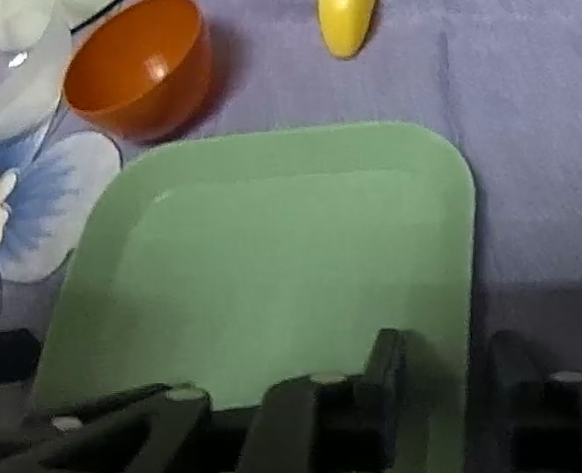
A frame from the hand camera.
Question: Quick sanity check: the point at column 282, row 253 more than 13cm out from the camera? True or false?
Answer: true

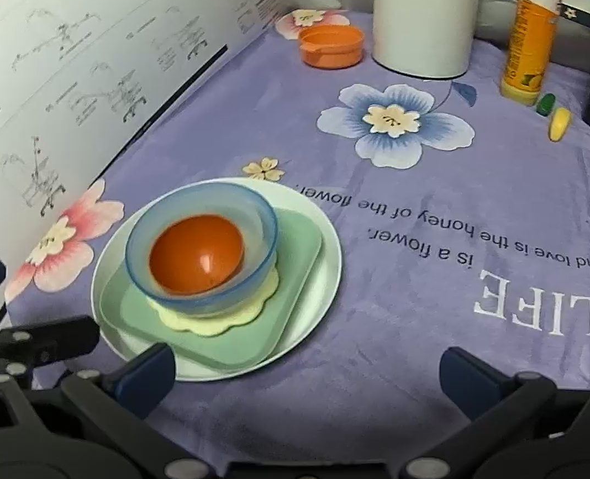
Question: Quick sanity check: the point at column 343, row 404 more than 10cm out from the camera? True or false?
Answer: true

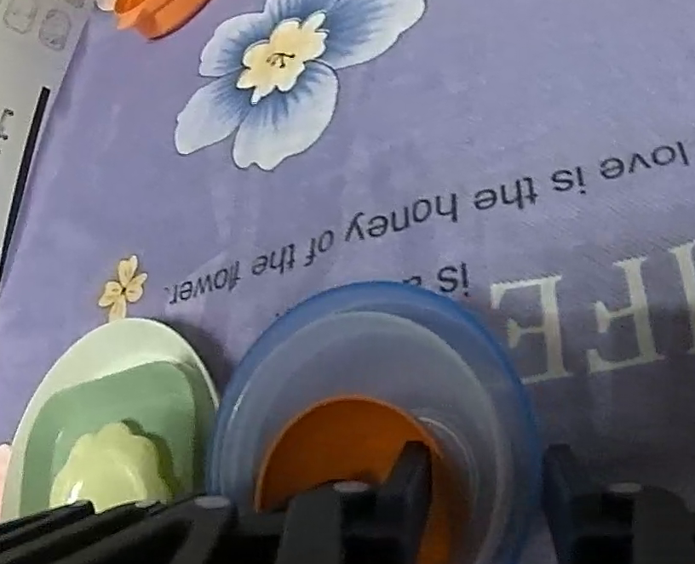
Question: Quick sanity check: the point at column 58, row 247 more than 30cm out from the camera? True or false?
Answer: true

